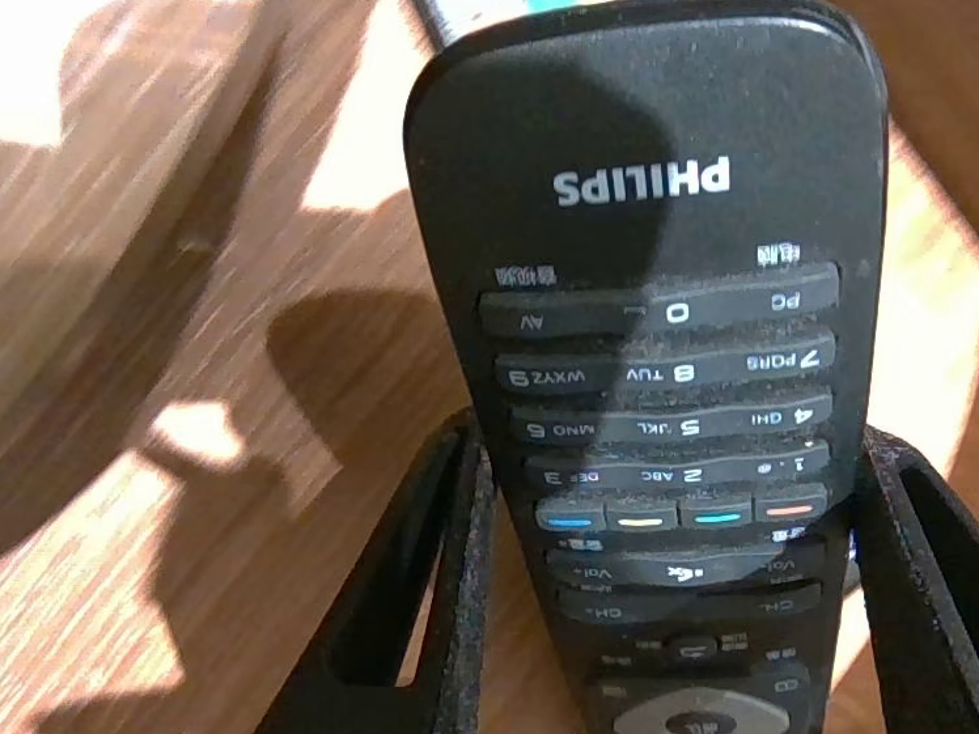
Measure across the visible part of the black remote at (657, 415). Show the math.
Real size ~ 4.2 cm
Edge pixels: (474, 415), (865, 415)
Size in the image = 865 - 474 = 391 px
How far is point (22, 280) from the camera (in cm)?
12.8
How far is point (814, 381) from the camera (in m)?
0.09
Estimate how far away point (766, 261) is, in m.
0.08
